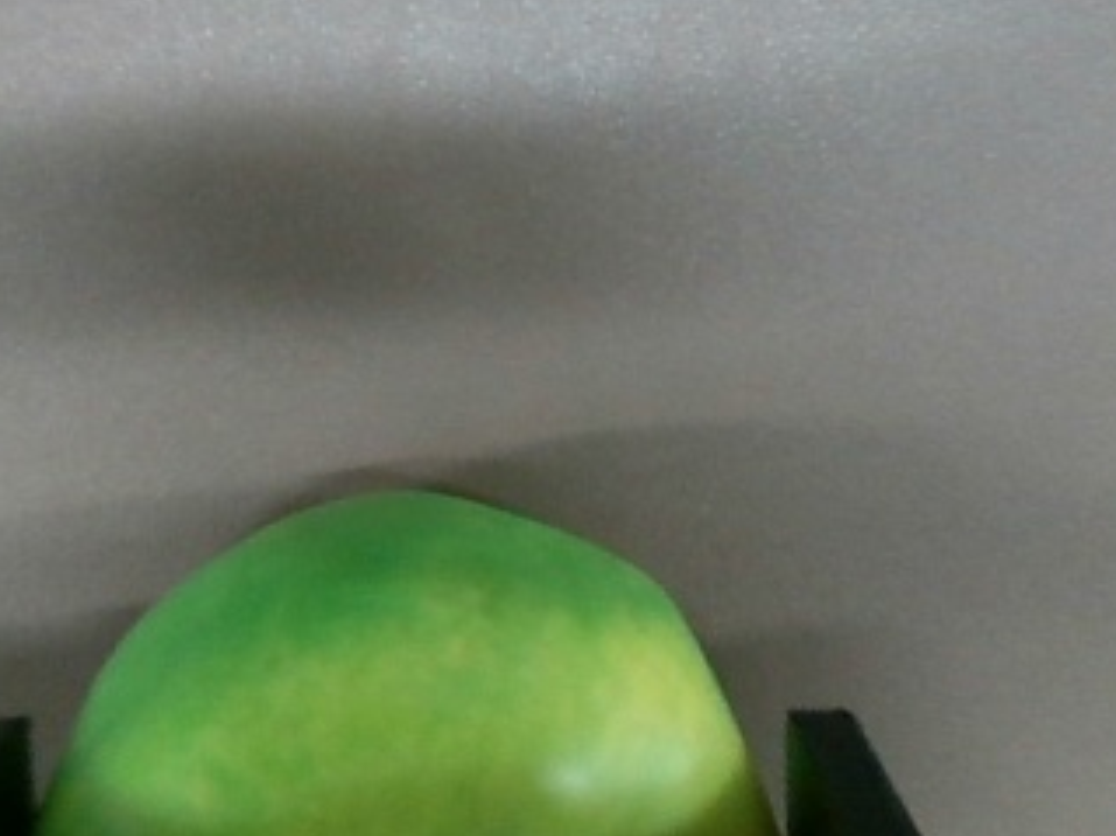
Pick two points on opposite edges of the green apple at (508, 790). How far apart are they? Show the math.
Physical span ~ 7.2 cm
Edge pixels: (54, 790), (760, 790)
Apparent span = 760 - 54 = 706 px
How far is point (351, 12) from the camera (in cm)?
17.9
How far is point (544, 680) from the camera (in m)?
0.130
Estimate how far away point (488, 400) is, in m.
0.184
